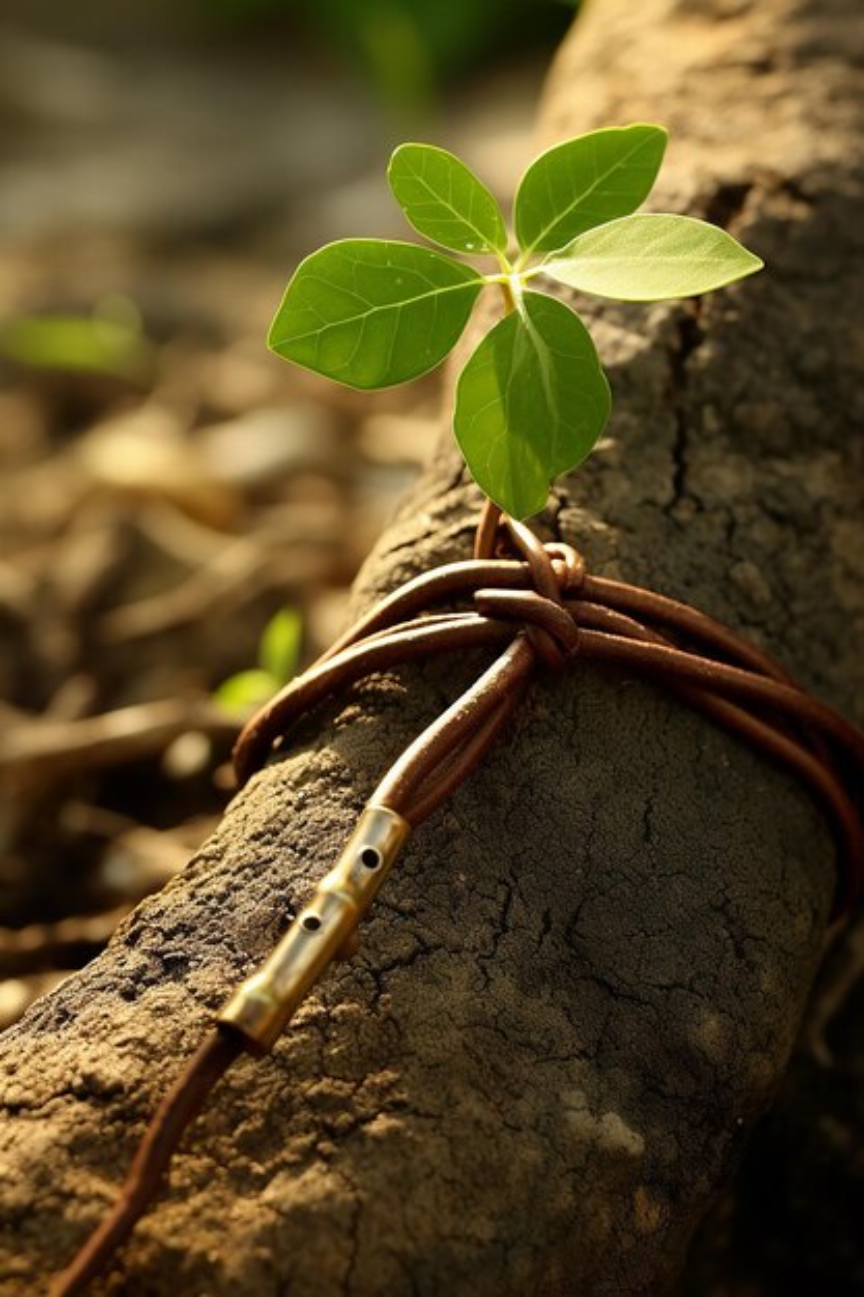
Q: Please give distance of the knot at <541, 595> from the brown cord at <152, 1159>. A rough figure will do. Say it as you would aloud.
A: three inches
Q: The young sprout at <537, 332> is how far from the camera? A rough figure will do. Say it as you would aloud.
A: eleven inches
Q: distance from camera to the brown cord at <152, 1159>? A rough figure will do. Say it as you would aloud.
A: ten inches
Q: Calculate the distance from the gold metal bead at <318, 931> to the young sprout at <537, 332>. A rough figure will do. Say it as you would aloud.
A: three inches
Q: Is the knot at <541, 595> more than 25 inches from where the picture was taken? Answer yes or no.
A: no
